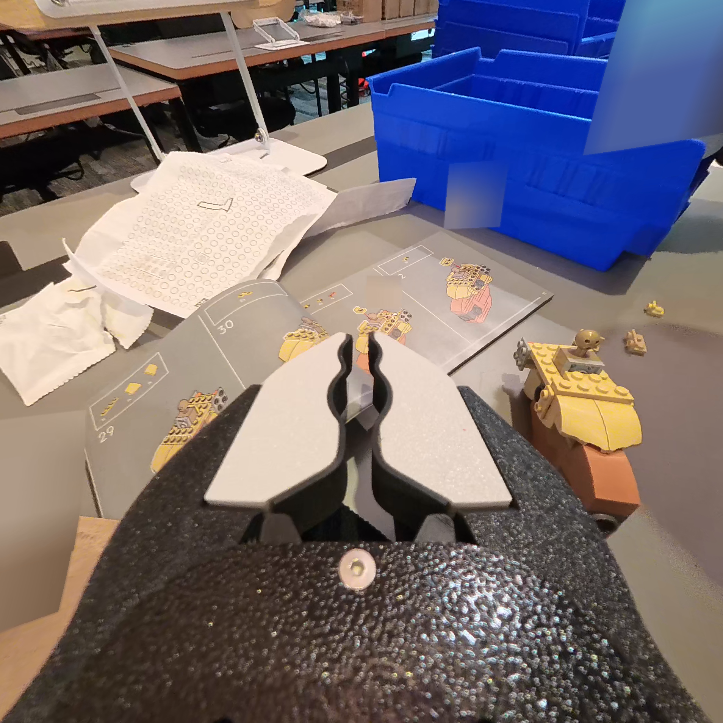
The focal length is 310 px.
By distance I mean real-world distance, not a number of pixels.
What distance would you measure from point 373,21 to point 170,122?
1.811m

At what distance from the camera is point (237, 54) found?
0.387 meters

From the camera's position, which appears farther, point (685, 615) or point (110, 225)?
point (110, 225)

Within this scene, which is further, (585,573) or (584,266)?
(584,266)

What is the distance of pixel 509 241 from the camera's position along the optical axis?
0.305 metres

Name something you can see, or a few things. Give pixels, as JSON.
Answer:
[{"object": "open instruction booklet", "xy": [392, 312]}, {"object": "cardboard sheet", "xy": [37, 587]}]

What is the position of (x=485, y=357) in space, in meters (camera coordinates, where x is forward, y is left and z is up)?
(0.219, -0.089, 0.003)

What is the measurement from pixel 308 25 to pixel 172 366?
254.2cm

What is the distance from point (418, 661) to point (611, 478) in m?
0.125

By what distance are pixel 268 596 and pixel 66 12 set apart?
19.51 inches

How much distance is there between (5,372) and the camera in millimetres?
209

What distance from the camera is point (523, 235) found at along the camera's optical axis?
0.974ft

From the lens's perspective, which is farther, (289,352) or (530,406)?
(530,406)

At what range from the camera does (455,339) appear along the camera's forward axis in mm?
225

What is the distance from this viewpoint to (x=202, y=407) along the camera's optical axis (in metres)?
0.173

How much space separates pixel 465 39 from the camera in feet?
1.781

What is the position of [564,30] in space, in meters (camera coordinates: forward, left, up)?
(0.437, -0.291, 0.476)

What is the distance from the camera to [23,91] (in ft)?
3.913
